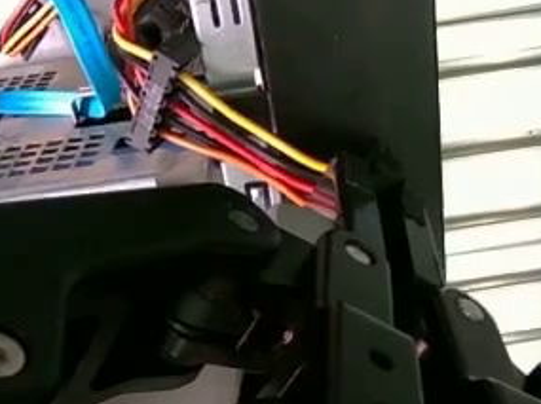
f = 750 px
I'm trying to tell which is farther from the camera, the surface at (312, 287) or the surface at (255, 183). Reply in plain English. In this photo, of the surface at (312, 287) and the surface at (255, 183), the more distant one is the surface at (255, 183).
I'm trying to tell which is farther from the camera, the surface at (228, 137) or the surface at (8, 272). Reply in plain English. In this photo, of the surface at (228, 137) and the surface at (8, 272), the more distant one is the surface at (228, 137).
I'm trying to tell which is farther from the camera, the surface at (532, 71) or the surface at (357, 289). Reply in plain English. In this photo, of the surface at (532, 71) and the surface at (357, 289), the more distant one is the surface at (532, 71).
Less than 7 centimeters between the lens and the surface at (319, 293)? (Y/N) N.
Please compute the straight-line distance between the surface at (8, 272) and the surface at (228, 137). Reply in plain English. Going straight from the surface at (8, 272) to the surface at (228, 137) covers 8.3 centimeters.
